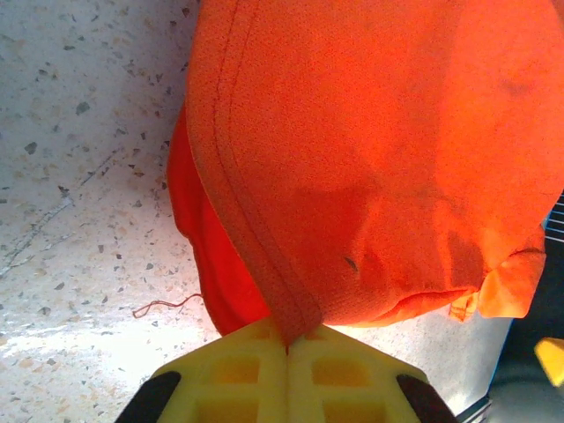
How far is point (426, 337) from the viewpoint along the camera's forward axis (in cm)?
36.4

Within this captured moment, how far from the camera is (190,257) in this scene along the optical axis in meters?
0.145

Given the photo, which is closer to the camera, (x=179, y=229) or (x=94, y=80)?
(x=94, y=80)

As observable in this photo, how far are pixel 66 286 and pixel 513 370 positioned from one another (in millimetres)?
864

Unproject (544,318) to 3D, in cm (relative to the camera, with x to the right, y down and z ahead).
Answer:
(53.4, 21.9, 69.0)

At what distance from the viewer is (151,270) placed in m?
0.134

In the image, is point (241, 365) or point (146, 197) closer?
point (241, 365)

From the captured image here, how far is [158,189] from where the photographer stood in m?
0.129

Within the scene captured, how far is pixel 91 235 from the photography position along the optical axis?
11.7cm

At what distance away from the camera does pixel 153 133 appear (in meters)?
0.122

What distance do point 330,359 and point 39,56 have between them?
4.36 inches

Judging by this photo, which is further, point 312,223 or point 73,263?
point 312,223

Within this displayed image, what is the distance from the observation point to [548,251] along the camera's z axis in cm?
70.9

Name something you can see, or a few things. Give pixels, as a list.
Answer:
- loose thread (163, 305)

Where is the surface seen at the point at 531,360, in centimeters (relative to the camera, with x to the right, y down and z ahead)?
(50.7, 30.4, 68.8)

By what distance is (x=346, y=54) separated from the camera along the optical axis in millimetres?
157

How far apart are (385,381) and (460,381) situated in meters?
0.563

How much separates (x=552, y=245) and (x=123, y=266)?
2.796 feet
